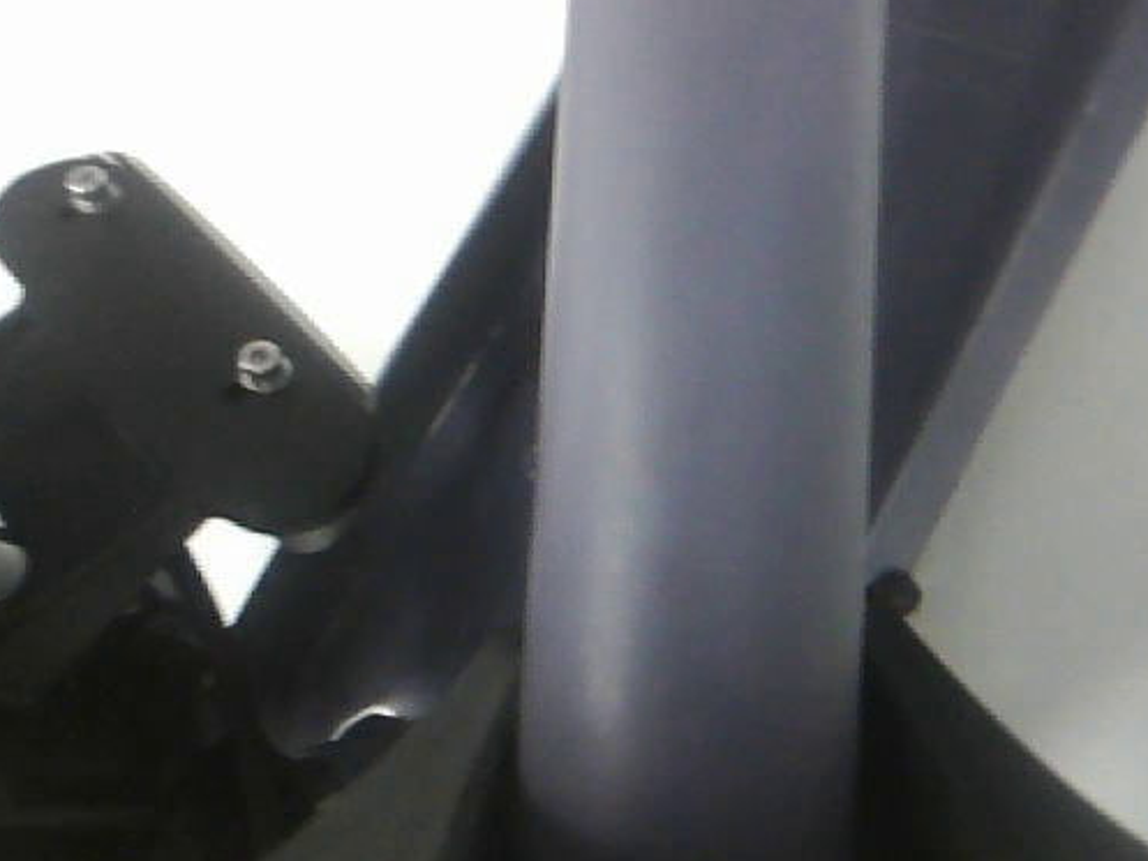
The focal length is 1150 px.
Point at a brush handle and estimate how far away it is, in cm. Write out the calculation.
Location: (705, 467)
Opposite edges: (538, 434), (868, 450)
Span in the image = √((868 - 538)² + (450 - 434)²) = 330 px
Physical span ≈ 2.8 cm
Distance from the camera = focal length · physical span / span in the image = 1150 · 2.8 / 330 = 9.8 cm
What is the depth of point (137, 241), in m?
0.164
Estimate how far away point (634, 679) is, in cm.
9.0
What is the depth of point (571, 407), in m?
0.095
